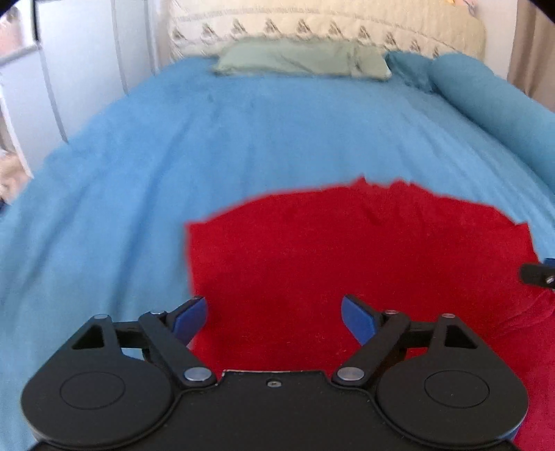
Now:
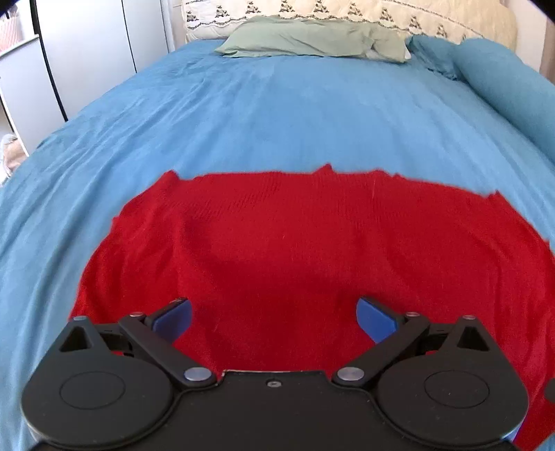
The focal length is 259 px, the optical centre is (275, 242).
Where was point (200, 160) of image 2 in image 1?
[251, 172]
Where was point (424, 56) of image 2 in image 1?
[400, 71]
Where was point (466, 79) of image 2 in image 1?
[441, 92]
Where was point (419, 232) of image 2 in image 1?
[438, 224]
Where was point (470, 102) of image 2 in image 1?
[448, 114]
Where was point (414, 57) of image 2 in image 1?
[392, 72]
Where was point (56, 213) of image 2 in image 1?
[99, 224]
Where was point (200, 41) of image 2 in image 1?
[188, 59]
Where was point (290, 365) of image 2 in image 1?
hidden
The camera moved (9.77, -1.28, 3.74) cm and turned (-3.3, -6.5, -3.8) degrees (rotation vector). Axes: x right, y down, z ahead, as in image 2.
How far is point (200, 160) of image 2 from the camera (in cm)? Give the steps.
Same point in image 1: (251, 172)
Lens distortion: too large to triangulate
Estimated depth ≈ 27.7 cm
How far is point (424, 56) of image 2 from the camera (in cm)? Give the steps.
Same point in image 1: (400, 71)
Lens distortion: too large to triangulate
Estimated depth ≈ 72.7 cm
